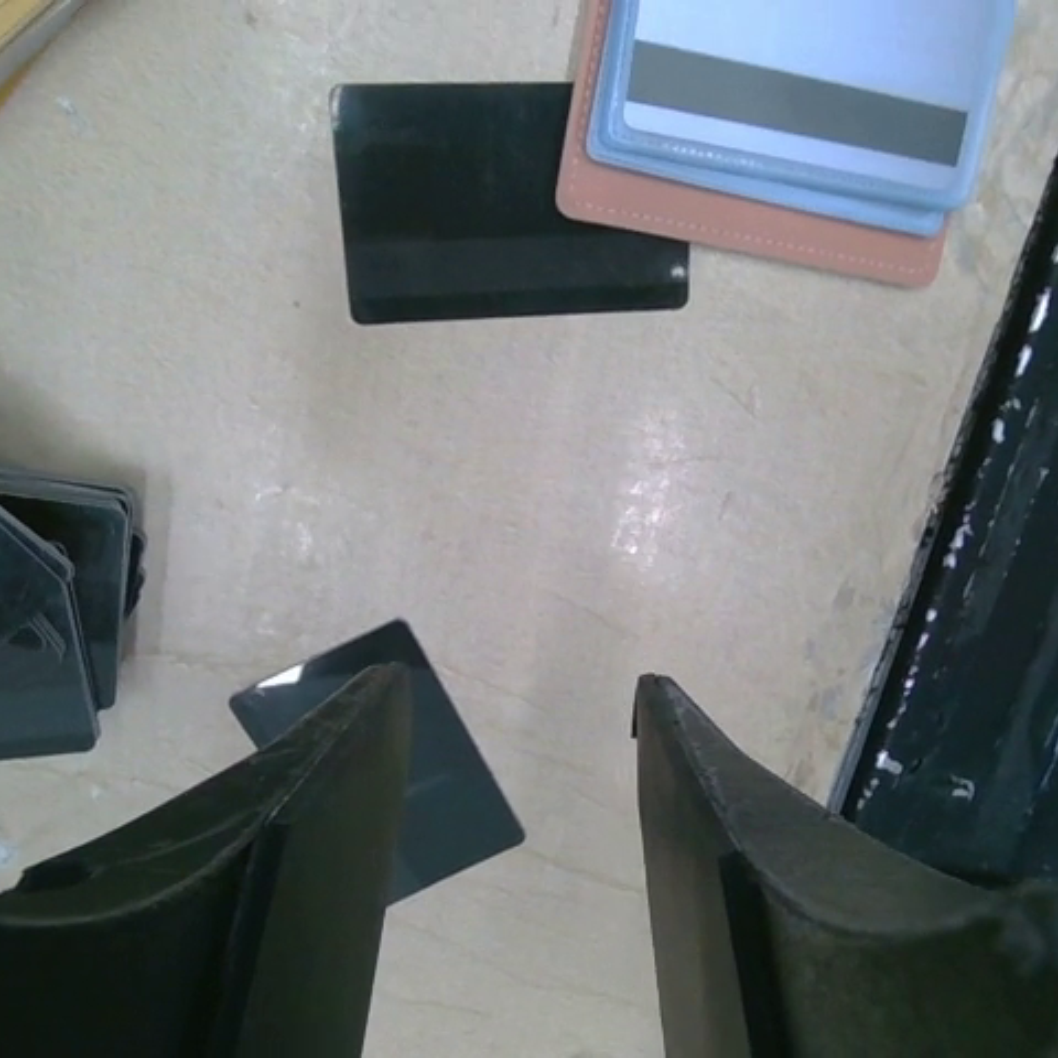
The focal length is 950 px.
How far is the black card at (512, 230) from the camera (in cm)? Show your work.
Physical span ≈ 5.3 cm
Opposite edges: (506, 85), (517, 317)
Apparent span = √((517 − 506)² + (317 − 85)²) = 232 px
Distance from the camera = focal length × physical span ÷ apparent span = 950 × 5.3 ÷ 232 = 21.7 cm
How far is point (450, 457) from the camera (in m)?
0.25
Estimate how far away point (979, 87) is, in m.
0.23
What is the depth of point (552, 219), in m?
0.23
